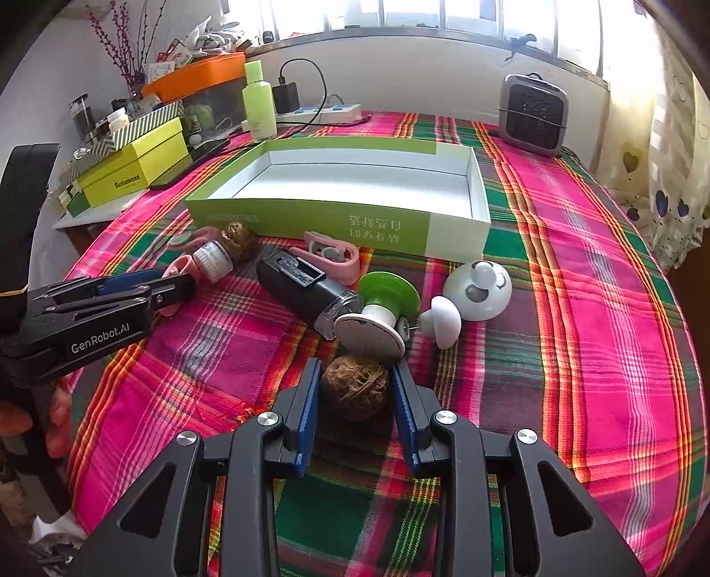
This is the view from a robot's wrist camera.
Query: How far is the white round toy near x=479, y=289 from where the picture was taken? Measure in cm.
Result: 13.4 centimeters
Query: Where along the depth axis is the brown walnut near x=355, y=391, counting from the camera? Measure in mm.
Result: 101 millimeters
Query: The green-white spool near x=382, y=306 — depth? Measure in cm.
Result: 12.5 centimeters
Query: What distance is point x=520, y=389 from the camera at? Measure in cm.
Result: 11.4 centimeters
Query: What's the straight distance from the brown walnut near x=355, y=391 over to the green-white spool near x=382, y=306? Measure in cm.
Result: 4.2 centimeters
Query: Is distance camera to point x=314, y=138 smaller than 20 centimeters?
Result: Nope
